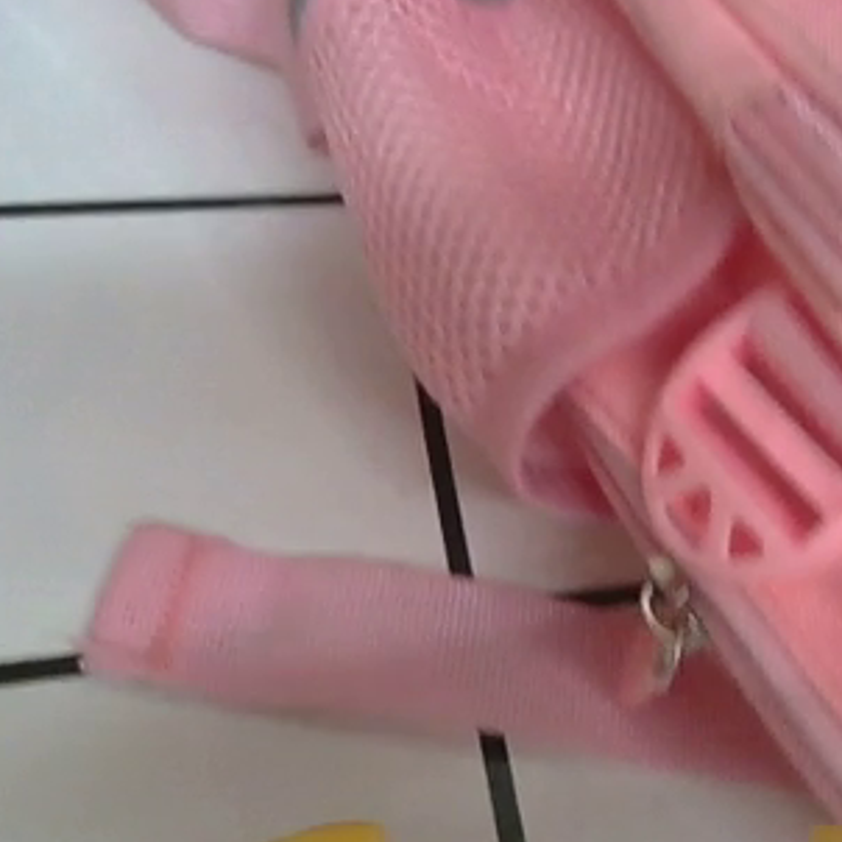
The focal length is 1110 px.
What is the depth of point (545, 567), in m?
0.187
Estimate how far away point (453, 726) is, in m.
0.169
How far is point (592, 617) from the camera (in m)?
0.181
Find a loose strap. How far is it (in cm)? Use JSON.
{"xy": [335, 651], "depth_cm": 17.1}
